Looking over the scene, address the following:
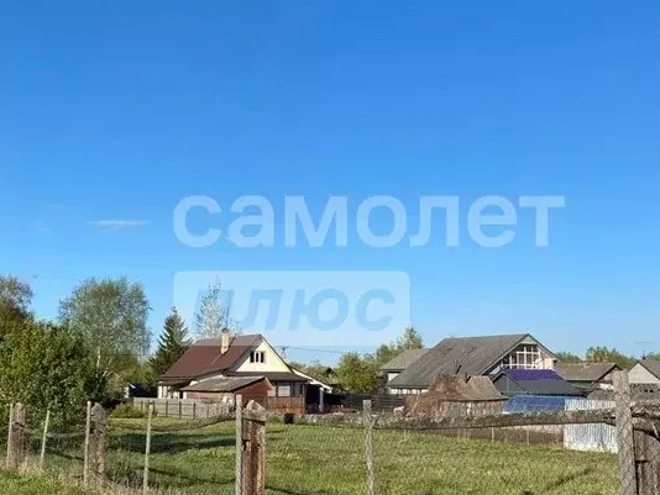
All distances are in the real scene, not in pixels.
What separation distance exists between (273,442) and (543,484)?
651 inches

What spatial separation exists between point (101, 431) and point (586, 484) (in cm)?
868

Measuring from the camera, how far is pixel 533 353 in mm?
70399

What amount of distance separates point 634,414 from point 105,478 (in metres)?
10.0

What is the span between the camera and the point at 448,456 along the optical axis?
24.8 meters

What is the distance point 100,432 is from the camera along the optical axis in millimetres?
13901

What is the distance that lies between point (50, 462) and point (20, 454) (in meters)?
0.62

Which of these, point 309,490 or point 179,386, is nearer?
point 309,490

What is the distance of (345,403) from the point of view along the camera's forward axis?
236 ft

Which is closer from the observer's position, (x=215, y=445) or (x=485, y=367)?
(x=215, y=445)

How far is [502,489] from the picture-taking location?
586 inches

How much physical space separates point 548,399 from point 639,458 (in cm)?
4289

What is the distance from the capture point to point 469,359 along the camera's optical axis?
6901cm

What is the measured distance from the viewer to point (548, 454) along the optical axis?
83.7ft

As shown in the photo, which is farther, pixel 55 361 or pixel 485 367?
pixel 485 367

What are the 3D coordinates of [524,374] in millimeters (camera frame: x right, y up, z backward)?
(14380, -9430, -63819)

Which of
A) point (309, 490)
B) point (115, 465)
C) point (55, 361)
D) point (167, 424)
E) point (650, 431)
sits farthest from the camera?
point (167, 424)

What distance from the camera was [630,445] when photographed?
17.9 feet

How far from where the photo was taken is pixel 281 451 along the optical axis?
85.2 ft

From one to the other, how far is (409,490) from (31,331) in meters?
13.8

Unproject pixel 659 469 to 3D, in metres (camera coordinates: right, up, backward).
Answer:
(2.09, -1.41, -5.44)

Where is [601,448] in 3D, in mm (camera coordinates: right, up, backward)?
(8757, -6513, -27756)

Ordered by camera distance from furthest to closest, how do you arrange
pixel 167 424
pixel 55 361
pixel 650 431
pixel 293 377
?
pixel 293 377
pixel 167 424
pixel 55 361
pixel 650 431
